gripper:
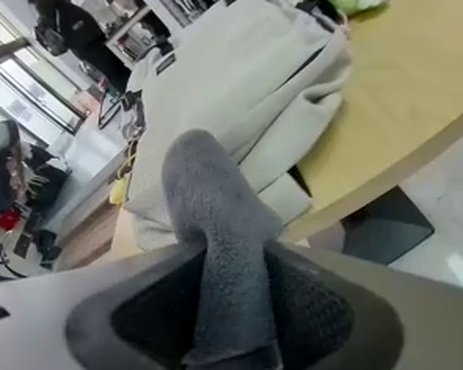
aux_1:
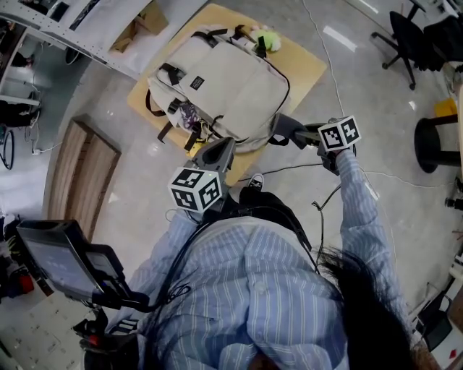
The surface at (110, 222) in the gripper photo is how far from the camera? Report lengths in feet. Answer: 6.3 feet
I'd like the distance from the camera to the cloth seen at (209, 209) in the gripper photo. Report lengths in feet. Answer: 0.4 feet
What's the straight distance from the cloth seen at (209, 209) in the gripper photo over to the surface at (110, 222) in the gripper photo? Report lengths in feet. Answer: 6.9 feet
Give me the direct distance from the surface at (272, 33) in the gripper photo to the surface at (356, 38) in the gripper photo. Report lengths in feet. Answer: 0.4 feet
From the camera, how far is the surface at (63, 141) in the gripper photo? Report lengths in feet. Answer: 13.1 feet
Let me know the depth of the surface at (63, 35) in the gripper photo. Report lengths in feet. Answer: 5.4 feet
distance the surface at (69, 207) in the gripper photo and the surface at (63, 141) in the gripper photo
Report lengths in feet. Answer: 7.6 feet
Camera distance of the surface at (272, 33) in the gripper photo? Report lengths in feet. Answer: 0.7 feet
